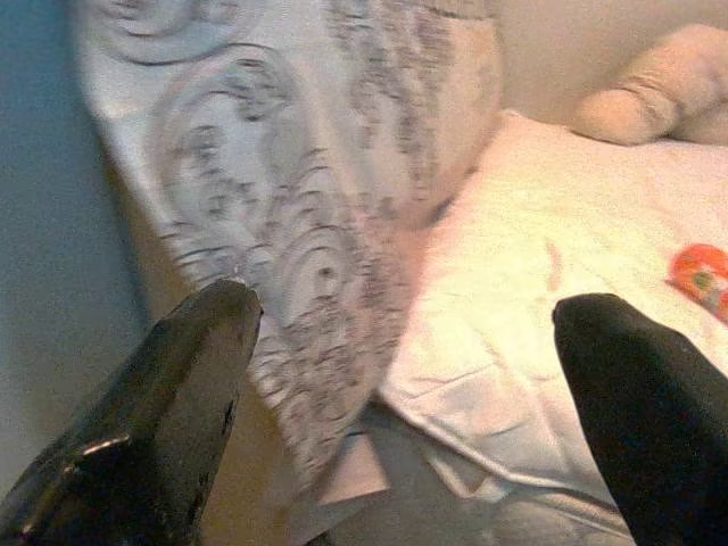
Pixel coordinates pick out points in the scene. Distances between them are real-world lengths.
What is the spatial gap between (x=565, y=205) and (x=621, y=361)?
0.729 meters

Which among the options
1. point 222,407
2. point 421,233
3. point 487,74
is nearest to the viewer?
point 222,407

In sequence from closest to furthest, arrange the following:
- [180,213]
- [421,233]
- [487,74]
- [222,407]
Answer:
[222,407], [180,213], [421,233], [487,74]

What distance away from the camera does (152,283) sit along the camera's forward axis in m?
0.382

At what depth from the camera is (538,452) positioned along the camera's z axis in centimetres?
40.0

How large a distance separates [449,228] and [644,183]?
1.515ft

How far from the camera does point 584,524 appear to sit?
1.343 ft

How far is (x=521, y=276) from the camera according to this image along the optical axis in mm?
541

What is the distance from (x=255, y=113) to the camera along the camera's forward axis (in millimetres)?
252

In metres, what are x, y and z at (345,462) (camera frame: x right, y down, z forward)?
(-0.021, 0.168, 0.409)

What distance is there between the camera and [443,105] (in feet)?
1.973

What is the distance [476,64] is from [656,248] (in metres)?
0.432

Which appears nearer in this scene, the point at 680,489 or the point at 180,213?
the point at 680,489

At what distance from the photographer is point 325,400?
0.324 metres

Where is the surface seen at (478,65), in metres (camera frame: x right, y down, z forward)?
(0.195, -0.369, 0.816)

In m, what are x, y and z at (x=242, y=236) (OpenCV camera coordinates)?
(-0.068, -0.020, 0.250)

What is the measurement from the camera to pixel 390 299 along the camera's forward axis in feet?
1.333

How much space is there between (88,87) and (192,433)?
21.2 cm

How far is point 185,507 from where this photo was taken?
0.225ft

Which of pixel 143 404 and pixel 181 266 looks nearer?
pixel 143 404

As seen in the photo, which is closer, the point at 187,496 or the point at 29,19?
the point at 187,496

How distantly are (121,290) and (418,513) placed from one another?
14.01 inches

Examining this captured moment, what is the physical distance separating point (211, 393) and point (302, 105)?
0.817 feet
